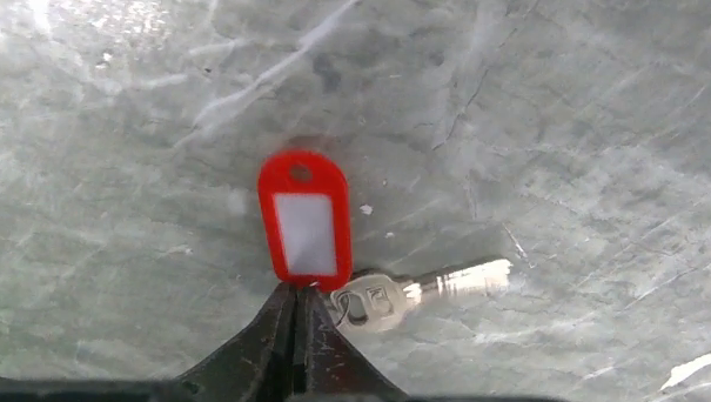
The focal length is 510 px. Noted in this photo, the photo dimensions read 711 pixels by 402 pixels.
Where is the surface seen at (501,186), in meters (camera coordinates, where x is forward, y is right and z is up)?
(0.137, 0.038, 0.004)

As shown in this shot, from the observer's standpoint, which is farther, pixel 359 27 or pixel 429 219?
pixel 429 219

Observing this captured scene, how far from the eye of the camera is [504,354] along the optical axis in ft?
0.586

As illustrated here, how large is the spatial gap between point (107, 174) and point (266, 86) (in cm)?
4.6

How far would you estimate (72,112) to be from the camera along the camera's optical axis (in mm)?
112

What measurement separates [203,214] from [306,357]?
0.191ft

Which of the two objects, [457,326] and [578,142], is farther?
[457,326]

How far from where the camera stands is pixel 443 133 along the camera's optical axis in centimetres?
12.6

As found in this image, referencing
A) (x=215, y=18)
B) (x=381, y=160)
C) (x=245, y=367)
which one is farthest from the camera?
(x=381, y=160)

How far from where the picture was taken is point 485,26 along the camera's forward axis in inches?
4.44

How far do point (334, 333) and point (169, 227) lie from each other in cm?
5.8

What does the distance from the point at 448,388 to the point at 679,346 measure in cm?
8.4

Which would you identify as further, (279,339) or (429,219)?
(429,219)

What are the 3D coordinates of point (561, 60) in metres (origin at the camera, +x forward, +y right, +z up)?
(0.119, 0.046, 0.031)

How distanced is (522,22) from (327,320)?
7.7 centimetres

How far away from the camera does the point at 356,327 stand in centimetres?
15.8

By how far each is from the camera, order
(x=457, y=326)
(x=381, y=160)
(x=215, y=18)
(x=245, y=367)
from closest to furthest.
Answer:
(x=245, y=367)
(x=215, y=18)
(x=381, y=160)
(x=457, y=326)

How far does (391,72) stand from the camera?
11.6 centimetres

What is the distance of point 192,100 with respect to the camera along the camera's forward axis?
11.4cm

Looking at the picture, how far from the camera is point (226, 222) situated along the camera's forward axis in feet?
0.438

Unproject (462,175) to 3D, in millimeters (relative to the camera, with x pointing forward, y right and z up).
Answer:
(134, 27, 6)

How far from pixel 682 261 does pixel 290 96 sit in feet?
0.427

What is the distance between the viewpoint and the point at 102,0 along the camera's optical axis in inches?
3.94
